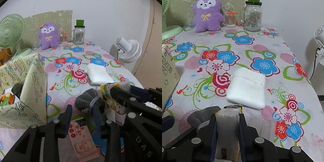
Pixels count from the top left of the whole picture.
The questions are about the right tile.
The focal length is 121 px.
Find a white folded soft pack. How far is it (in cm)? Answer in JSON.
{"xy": [247, 90], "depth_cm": 22.2}
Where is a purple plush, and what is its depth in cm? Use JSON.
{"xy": [207, 12], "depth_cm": 46.1}
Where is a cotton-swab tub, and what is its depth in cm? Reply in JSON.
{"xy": [230, 20], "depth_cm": 52.2}
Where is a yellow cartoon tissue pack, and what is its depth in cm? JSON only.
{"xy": [227, 129], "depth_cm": 10.6}
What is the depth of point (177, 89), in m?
0.264
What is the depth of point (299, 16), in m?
0.519
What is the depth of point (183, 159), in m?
0.061
